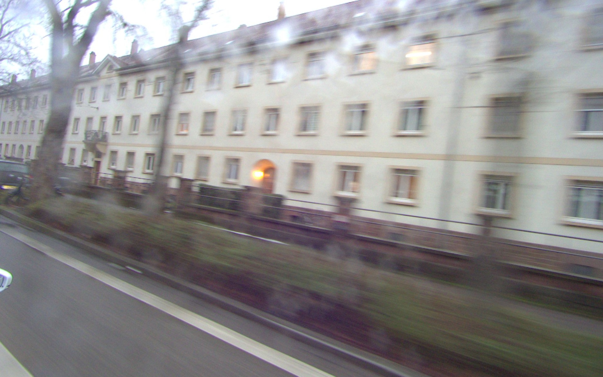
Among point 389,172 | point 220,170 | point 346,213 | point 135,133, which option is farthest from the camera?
point 135,133

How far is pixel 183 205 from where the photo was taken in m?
12.4

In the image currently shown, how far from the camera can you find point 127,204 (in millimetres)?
14563

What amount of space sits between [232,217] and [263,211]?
2118 mm

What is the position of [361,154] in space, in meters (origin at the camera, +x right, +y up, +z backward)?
(2.86, 1.98, -15.14)

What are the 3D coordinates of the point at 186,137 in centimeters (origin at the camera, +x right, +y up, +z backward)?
(-837, 410, -2230)

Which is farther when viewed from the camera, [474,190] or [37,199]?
[474,190]

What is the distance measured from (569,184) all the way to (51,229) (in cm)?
1599

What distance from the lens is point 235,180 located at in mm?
19612

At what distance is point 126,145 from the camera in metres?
26.4

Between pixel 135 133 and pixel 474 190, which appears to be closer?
pixel 474 190

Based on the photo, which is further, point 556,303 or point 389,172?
point 389,172

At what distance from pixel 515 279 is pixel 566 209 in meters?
6.53

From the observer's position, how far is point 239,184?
19.2 metres

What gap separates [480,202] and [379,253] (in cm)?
683

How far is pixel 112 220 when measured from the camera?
734 cm

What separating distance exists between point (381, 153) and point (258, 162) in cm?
751

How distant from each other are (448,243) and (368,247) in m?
6.12

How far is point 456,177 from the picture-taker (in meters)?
12.9

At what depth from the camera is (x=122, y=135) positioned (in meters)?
26.9

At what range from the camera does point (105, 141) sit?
92.7 ft

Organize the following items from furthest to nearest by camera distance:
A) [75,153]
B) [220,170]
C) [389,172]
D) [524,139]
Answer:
1. [75,153]
2. [220,170]
3. [389,172]
4. [524,139]

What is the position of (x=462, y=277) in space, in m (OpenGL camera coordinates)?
(3.65, -1.79, -7.10)
